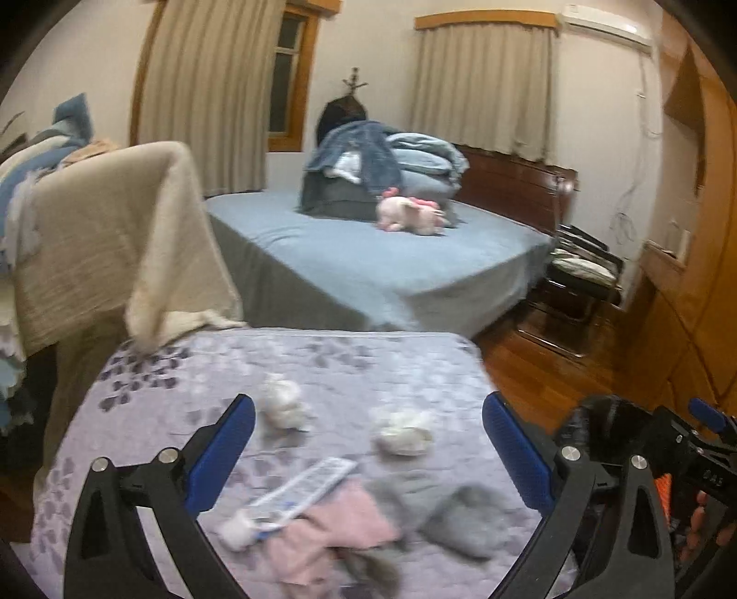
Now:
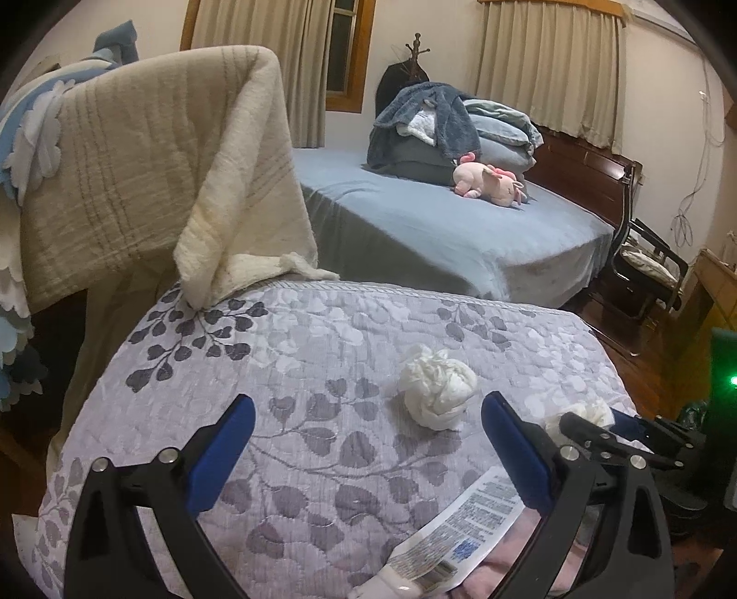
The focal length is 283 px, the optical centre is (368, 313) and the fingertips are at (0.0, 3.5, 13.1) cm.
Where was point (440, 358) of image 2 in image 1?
[276, 380]
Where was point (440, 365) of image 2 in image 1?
[275, 384]
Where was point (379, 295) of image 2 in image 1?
[268, 337]
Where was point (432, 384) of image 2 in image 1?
[271, 397]
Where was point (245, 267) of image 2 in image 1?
[175, 322]
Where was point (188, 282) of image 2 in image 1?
[137, 335]
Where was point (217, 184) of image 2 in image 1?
[149, 265]
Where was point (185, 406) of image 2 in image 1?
[138, 420]
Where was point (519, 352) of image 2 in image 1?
[376, 372]
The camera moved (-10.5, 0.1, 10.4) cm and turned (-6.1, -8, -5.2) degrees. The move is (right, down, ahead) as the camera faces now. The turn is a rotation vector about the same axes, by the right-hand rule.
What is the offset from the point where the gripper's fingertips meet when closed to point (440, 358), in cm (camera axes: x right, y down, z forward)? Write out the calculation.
In image 1: (276, 380)
Lens distortion: too large to triangulate
Estimated depth ≈ 18.1 cm
Right of the camera ≈ 4.8 cm
Down from the camera ≈ 2.9 cm
From the fingertips = (right, down, depth) - fingertips = (4.8, 2.9, 18.1) - (0.0, 3.5, 13.1) = (4.8, -0.6, 5.0) cm
Would the fingertips close on that exact spot? no
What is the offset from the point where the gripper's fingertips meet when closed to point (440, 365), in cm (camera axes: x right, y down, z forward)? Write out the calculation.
In image 1: (275, 384)
Lens distortion: too large to triangulate
Estimated depth ≈ 17.6 cm
Right of the camera ≈ 4.7 cm
Down from the camera ≈ 3.3 cm
From the fingertips = (right, down, depth) - fingertips = (4.7, 3.3, 17.6) - (0.0, 3.5, 13.1) = (4.7, -0.2, 4.5) cm
Would the fingertips close on that exact spot? no
